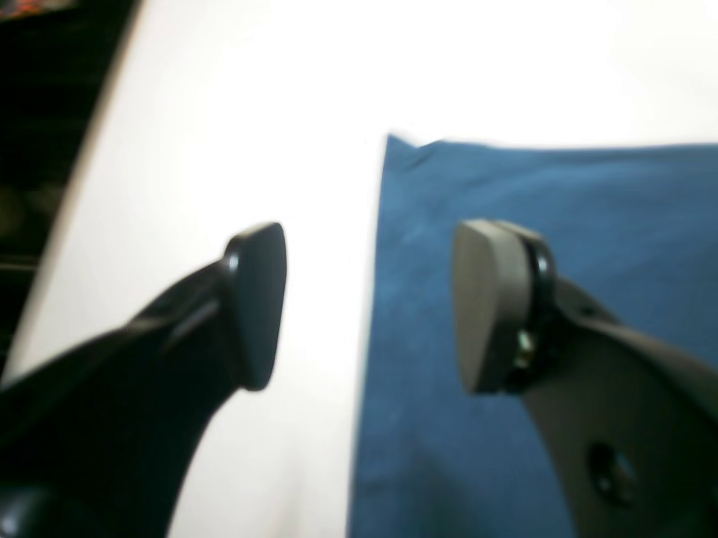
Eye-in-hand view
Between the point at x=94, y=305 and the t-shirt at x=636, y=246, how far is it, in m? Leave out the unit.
0.362

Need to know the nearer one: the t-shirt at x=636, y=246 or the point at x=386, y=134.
t-shirt at x=636, y=246

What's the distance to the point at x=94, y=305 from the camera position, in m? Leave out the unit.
0.288

